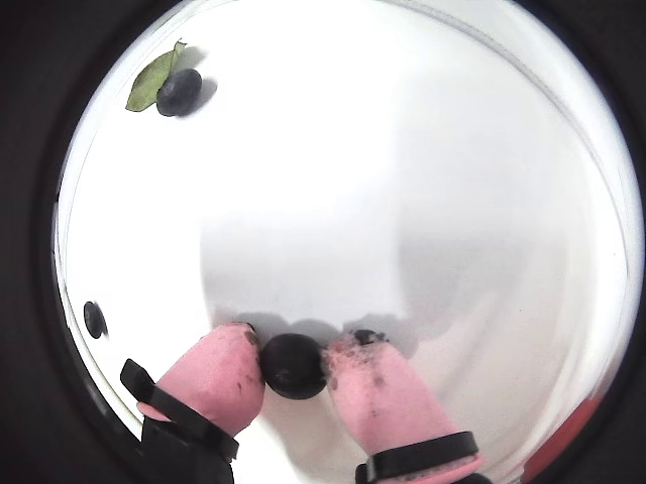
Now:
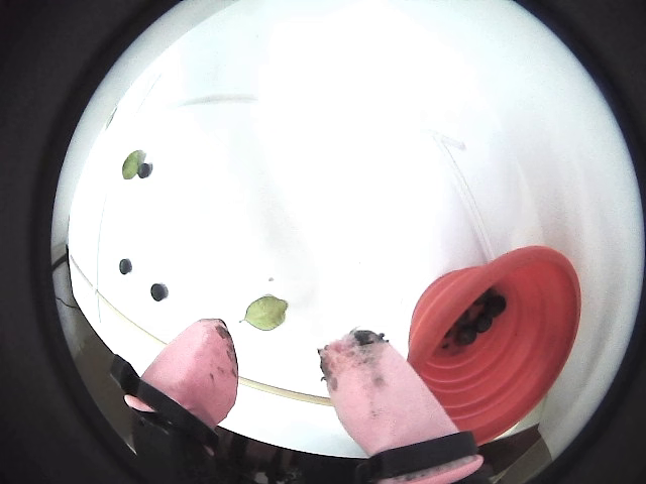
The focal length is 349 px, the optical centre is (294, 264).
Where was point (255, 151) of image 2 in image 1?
out of view
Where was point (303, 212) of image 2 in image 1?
out of view
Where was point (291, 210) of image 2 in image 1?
out of view
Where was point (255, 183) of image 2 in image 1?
out of view
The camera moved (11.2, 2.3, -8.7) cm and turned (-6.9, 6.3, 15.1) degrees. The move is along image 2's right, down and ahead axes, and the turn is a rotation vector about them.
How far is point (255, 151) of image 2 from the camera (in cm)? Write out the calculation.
Same point in image 1: out of view, so can't triangulate
Estimated depth: about 15.5 cm
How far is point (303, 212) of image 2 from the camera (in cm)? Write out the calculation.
Same point in image 1: out of view, so can't triangulate
Estimated depth: about 15.8 cm
